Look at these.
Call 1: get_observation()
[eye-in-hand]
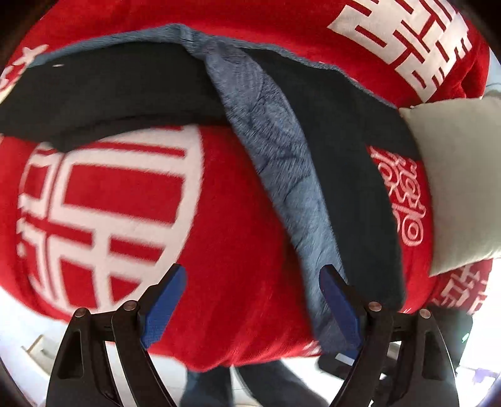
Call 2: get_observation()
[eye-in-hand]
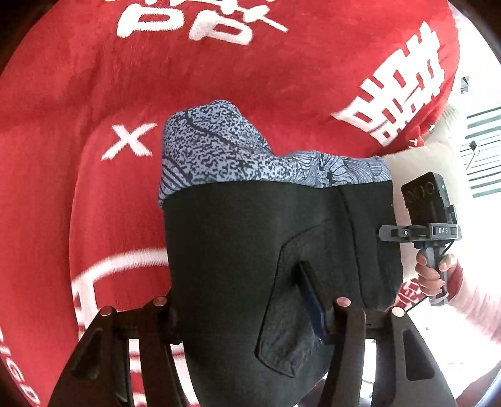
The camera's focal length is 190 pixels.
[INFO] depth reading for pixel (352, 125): 13.3 inches
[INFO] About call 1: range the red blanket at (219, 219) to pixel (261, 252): 1.7 inches
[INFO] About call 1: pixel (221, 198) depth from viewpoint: 5.9 inches
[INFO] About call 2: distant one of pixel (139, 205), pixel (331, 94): Pixel (331, 94)
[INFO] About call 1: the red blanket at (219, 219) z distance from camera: 5.8 inches
